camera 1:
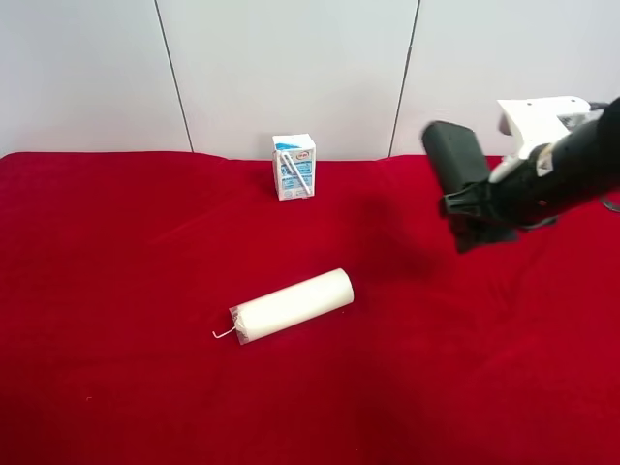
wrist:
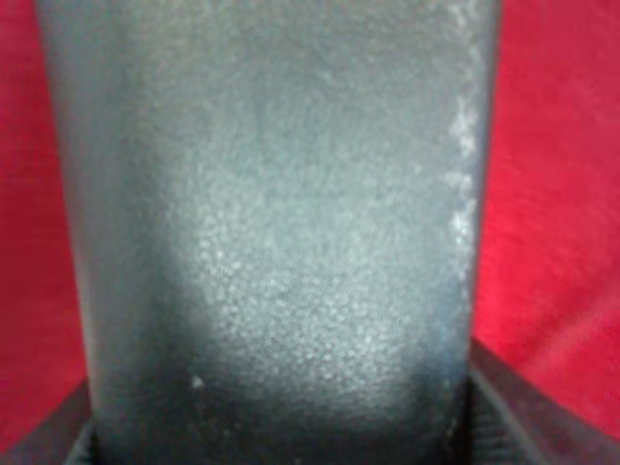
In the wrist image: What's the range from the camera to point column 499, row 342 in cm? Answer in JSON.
{"answer_cm": 24.3}
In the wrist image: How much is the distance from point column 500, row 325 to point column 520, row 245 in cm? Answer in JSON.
{"answer_cm": 3.4}
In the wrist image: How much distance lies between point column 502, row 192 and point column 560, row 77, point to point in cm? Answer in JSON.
{"answer_cm": 5.4}
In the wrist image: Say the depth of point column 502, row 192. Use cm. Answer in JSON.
{"answer_cm": 24.7}
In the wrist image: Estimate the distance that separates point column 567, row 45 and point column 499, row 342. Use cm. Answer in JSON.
{"answer_cm": 12.7}
